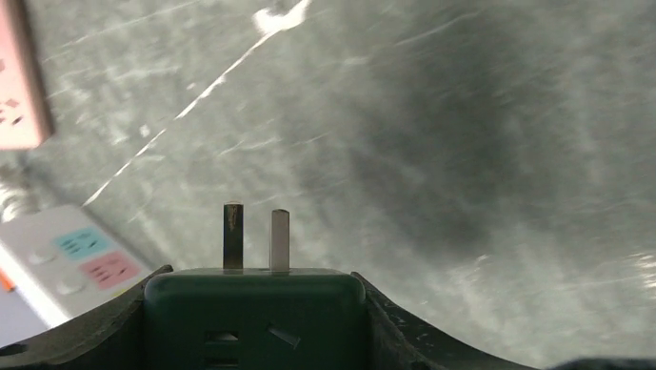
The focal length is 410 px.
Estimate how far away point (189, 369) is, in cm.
9.9
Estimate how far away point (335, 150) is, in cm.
18.6
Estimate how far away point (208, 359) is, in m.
0.10
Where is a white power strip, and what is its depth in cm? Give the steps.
Location: (69, 268)
Edges: (19, 292), (98, 226)
Size in pixels = √((98 − 19)² + (292 − 226)²) = 103 px
Real size ≈ 7.9 cm
Depth = focal length × real size ÷ size in pixels = 410 × 7.9 ÷ 103 = 31.4 cm
